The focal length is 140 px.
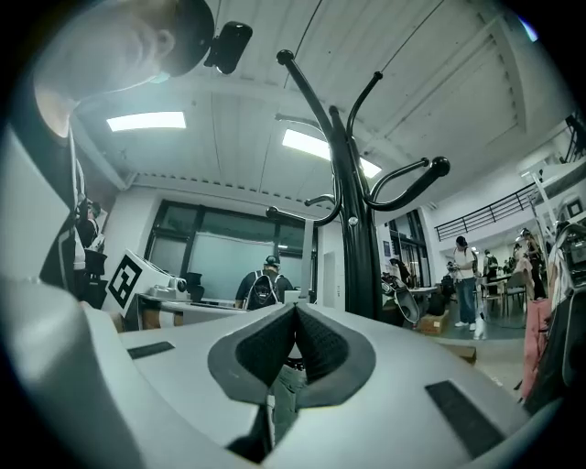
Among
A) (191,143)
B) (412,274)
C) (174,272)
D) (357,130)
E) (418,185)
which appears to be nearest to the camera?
(418,185)

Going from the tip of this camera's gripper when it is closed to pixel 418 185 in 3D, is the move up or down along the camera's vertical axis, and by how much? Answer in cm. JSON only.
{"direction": "up", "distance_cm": 10.1}

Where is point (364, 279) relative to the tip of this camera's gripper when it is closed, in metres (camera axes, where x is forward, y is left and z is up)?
(0.047, -0.092, -0.002)

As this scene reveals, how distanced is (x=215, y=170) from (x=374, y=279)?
272.5 cm

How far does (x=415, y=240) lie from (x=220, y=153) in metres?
6.84

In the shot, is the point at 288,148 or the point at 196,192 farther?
the point at 196,192

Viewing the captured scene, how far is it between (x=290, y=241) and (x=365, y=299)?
3.02 m

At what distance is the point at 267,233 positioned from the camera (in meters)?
3.04

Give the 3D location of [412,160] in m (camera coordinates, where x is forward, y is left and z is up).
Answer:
(1.559, -1.759, 1.104)

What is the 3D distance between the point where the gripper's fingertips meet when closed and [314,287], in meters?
3.09

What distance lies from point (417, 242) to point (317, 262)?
4829 millimetres

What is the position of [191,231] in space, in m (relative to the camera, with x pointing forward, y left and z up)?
(2.475, 2.128, 0.064)

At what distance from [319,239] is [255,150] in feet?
7.43

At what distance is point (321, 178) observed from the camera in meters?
2.24

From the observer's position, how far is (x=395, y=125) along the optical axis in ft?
3.82

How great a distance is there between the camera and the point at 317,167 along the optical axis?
6.629 ft

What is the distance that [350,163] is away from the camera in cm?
20.7

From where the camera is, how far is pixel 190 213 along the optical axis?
2.56 metres

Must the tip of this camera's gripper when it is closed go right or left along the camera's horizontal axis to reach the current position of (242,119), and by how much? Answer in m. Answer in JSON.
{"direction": "left", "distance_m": 0.618}

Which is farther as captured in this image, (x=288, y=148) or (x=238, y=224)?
(x=238, y=224)

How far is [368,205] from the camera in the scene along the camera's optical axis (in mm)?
183

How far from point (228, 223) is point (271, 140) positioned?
1918 mm

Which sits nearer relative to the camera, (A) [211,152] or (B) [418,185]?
(B) [418,185]

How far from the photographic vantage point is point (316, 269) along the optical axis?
306.4cm

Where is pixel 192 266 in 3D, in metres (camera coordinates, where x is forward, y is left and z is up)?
(2.313, 1.996, -0.619)

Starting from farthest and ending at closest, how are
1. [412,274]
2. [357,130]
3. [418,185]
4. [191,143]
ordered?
[412,274] → [191,143] → [357,130] → [418,185]

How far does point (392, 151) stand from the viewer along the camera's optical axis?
136.1cm
